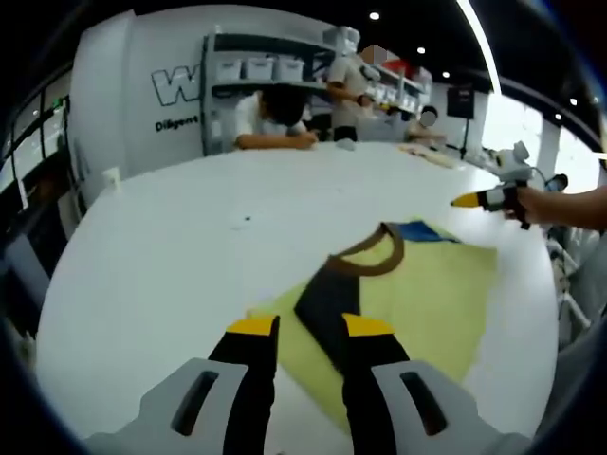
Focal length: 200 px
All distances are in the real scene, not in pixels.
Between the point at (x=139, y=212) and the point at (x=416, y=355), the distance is 56.4 centimetres.
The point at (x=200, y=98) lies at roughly 167.2 centimetres from the camera.
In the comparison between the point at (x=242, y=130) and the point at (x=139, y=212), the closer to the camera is the point at (x=139, y=212).
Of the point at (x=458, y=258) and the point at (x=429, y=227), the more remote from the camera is the point at (x=429, y=227).
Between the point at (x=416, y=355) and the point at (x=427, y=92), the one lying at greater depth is the point at (x=427, y=92).
